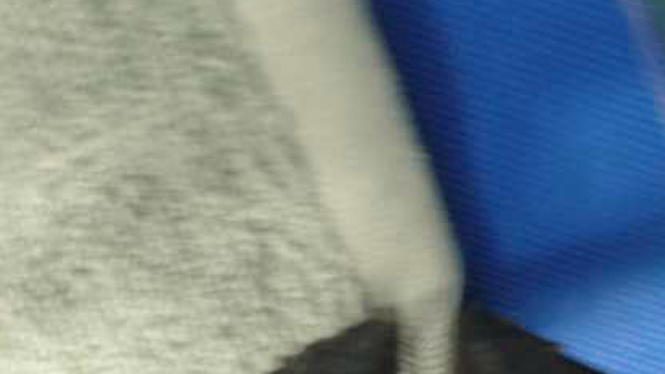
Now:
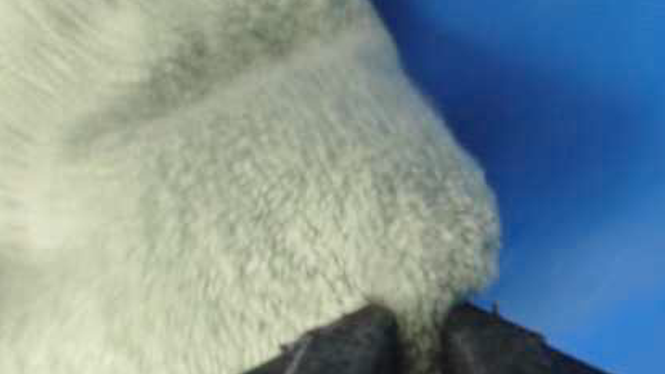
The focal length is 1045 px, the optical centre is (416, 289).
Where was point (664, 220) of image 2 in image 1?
out of view
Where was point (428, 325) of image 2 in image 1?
moved
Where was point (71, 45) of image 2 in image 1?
out of view
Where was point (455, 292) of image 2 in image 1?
moved
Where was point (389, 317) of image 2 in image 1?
moved
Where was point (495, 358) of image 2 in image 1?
on the gripper
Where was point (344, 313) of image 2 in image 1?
moved
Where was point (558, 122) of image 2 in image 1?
out of view
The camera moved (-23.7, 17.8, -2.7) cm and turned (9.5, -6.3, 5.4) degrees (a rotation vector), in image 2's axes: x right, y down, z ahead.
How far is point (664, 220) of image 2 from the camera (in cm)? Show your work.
In image 1: out of view, so can't triangulate
Estimated depth ≈ 22.2 cm
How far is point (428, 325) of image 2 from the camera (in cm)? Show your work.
In image 1: it moved, so can't triangulate
Estimated depth ≈ 14.3 cm
